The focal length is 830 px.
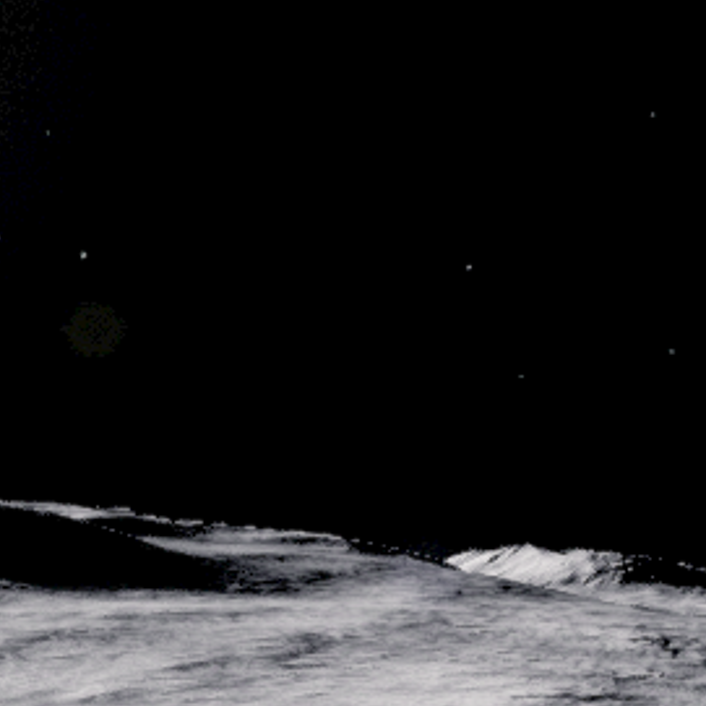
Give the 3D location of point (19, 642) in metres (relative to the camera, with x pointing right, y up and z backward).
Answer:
(-22.33, -19.75, -51.25)

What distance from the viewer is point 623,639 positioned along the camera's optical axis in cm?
7012

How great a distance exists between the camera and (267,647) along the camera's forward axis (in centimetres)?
5336

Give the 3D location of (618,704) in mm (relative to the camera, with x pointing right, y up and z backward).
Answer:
(12682, -17682, -41298)

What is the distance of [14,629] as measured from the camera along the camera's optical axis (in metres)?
55.9

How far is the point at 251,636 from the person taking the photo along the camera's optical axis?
57455 mm

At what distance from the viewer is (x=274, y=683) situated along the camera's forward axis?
41052mm

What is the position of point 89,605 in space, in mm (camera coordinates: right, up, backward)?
(-24228, -23766, -71467)

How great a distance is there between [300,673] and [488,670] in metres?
12.0

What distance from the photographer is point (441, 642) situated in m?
60.7

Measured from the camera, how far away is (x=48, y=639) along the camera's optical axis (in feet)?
173

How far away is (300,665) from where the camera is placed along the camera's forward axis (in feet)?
155

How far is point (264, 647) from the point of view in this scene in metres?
53.3
